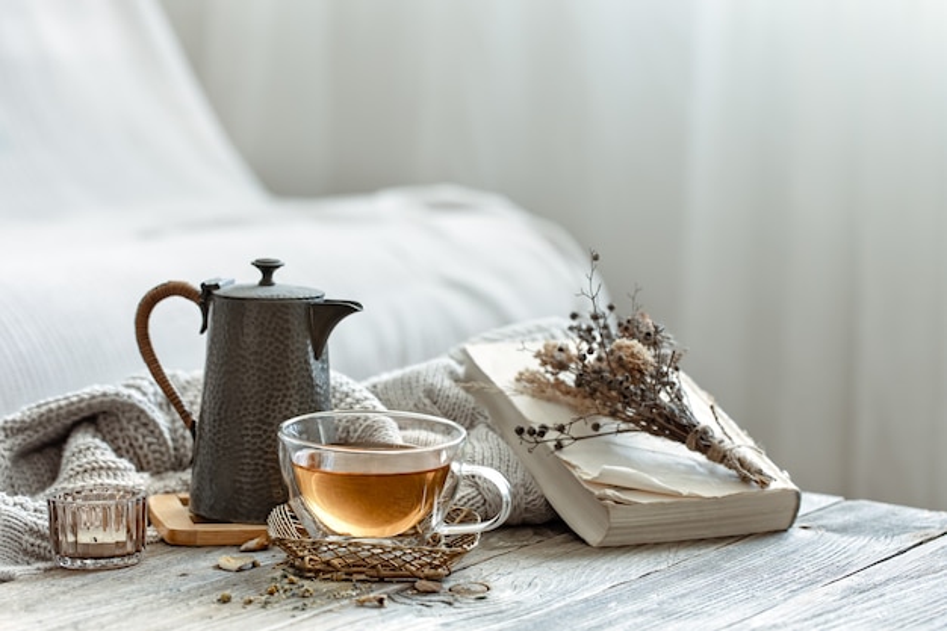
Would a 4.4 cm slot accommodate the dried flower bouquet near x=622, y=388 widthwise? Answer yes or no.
no
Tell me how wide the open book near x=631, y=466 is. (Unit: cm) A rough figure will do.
11 cm
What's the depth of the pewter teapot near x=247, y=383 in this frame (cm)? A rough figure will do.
119 cm
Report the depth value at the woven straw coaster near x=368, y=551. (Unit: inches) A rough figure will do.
44 in
